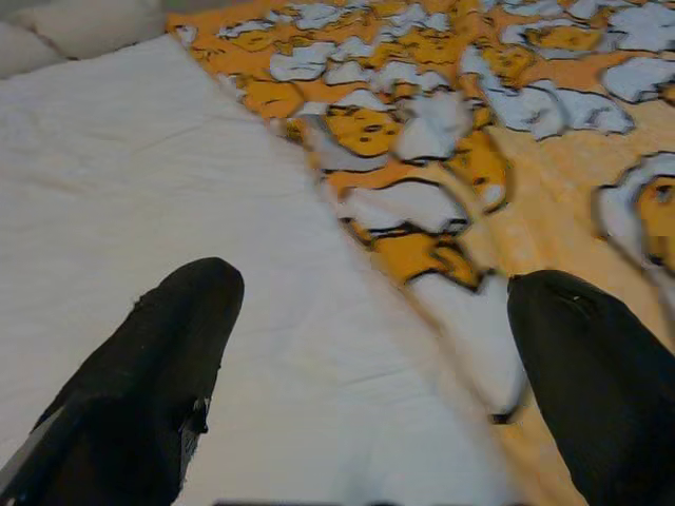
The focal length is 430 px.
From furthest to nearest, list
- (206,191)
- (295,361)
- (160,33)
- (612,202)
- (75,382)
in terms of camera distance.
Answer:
(160,33)
(206,191)
(612,202)
(295,361)
(75,382)

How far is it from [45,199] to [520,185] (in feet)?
1.809

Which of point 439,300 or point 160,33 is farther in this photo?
point 160,33

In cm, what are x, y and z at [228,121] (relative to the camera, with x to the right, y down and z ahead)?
(-16.7, -20.3, 64.3)

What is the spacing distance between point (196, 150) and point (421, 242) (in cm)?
36.3

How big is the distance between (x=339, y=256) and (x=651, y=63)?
55.3 cm

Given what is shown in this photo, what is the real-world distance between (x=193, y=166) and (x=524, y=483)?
1.615ft

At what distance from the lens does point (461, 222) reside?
0.379m

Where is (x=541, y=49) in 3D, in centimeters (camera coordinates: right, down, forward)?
(32.7, -34.0, 69.4)

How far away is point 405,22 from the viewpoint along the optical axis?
876 mm

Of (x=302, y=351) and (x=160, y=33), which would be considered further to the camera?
(x=160, y=33)

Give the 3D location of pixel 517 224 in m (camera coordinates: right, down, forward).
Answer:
(0.155, -0.030, 0.377)

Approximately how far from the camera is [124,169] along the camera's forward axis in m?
0.570

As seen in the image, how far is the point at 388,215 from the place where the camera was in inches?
16.50

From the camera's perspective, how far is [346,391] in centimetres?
30.8

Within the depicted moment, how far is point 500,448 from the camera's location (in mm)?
280

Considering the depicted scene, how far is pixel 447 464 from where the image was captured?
275mm

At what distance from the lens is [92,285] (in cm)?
41.0

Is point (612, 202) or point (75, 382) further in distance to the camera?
point (612, 202)

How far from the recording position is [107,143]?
2.076 feet

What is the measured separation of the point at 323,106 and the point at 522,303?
0.561 meters

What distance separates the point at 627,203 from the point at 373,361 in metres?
0.268

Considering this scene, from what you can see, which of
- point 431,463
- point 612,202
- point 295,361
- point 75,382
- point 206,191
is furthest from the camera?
point 206,191
